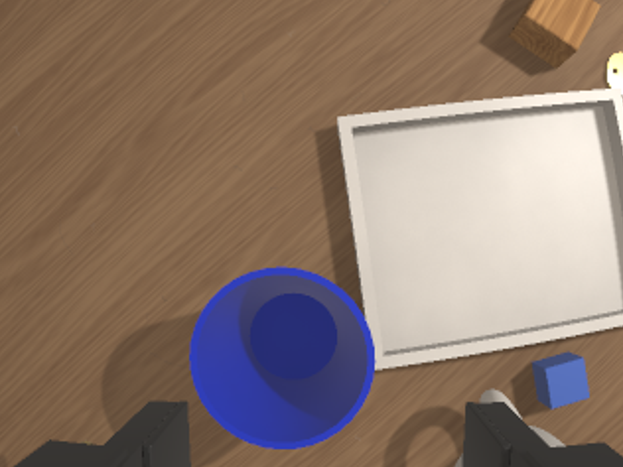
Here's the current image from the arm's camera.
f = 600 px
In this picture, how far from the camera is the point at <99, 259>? Roughly 324mm.
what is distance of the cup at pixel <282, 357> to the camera Roughly 314mm.
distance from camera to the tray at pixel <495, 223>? Roughly 315mm.
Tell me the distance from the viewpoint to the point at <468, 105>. Roughly 304mm.
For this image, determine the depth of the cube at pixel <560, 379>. Roughly 290mm.
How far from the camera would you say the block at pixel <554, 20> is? Roughly 288mm.
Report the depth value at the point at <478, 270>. Roughly 314mm.
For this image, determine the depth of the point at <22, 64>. Roughly 332mm.
